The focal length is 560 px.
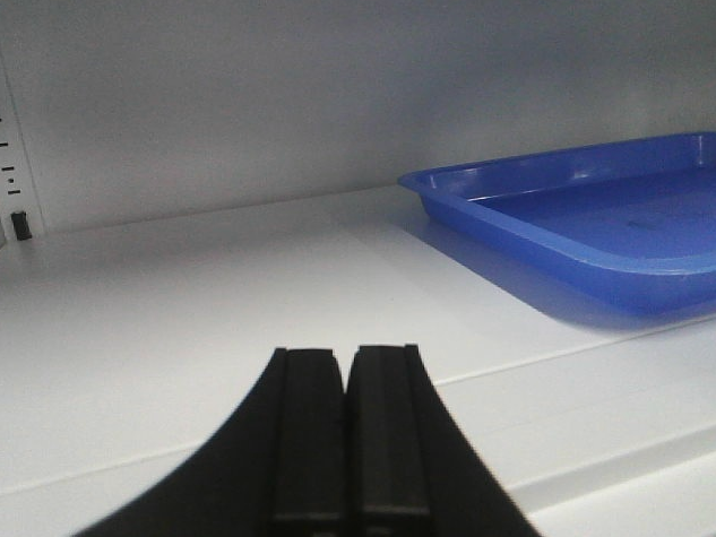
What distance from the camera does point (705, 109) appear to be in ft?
2.227

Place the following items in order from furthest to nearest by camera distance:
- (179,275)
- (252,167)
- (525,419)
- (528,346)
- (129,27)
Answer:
1. (252,167)
2. (129,27)
3. (179,275)
4. (528,346)
5. (525,419)

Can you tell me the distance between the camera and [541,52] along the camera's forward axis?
59.1cm

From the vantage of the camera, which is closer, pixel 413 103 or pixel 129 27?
pixel 129 27

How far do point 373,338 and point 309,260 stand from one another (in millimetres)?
124

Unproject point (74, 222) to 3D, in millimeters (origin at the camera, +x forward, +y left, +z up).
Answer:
(495, 254, 42)

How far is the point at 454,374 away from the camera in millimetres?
224

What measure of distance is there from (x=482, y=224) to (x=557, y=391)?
0.154m

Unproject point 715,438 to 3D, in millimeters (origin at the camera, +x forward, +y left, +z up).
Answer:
(183, -113, -54)

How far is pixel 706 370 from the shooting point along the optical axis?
0.714ft

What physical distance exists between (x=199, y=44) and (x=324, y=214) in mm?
187

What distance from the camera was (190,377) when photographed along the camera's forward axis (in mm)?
240

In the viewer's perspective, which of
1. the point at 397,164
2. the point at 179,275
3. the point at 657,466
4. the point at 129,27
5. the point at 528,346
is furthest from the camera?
the point at 397,164

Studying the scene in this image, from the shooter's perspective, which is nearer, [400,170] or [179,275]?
[179,275]

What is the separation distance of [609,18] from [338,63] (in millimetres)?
311

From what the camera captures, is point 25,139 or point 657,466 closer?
point 657,466

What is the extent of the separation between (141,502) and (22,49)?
492 mm

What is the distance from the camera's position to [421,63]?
21.77 inches

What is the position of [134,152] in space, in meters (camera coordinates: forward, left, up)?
(0.494, 0.201, 0.105)

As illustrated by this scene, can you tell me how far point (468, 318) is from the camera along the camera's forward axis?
271mm

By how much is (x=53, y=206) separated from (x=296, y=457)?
1.598ft

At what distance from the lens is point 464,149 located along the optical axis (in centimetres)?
59.5

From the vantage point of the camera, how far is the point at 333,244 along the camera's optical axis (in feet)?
1.314
